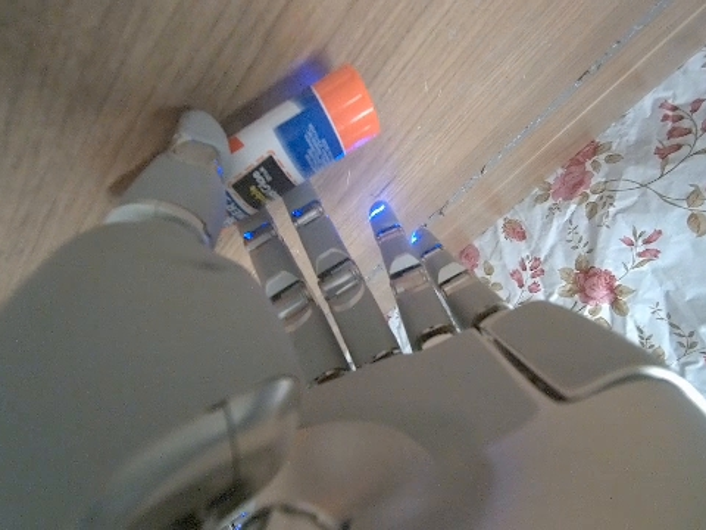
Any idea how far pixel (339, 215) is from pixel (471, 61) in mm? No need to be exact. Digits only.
124
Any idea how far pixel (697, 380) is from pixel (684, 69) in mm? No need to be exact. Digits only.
395
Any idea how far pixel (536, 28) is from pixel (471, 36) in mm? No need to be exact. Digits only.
59
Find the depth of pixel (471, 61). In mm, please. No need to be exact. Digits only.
190
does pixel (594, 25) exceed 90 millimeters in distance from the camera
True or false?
true
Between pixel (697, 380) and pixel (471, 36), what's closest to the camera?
pixel (471, 36)
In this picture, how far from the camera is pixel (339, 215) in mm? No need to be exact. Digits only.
249
